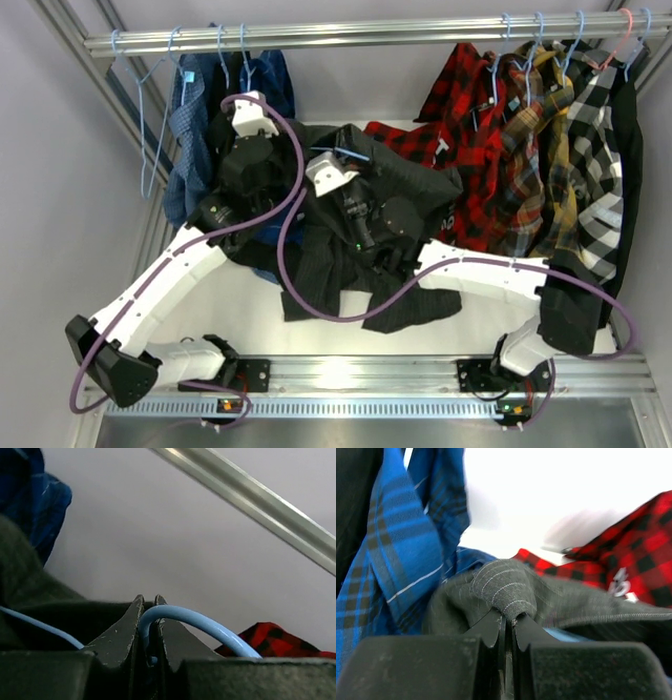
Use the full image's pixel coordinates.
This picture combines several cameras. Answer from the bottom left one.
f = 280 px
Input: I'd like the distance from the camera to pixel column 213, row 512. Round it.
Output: Approximately 58 centimeters.
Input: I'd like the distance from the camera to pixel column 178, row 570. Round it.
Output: Approximately 62 centimeters.
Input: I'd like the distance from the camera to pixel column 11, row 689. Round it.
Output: Approximately 3 centimeters.
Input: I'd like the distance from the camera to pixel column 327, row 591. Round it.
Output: Approximately 63 centimeters.
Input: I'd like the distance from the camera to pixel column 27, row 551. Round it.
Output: Approximately 20 centimeters.
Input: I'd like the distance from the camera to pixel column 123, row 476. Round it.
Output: Approximately 55 centimeters.
